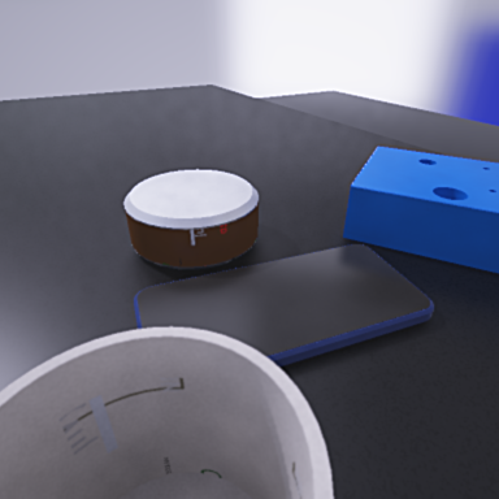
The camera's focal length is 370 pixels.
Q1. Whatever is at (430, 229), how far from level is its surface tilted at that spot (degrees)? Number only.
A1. 90

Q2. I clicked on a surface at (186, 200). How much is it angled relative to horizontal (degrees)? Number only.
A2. 0

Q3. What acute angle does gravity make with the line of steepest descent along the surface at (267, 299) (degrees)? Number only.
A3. 90

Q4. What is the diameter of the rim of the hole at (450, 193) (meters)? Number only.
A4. 0.02

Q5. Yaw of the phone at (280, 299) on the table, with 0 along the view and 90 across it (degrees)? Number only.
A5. 70

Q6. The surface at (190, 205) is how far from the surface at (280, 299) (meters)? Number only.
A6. 0.08

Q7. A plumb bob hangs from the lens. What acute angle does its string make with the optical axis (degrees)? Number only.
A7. 58

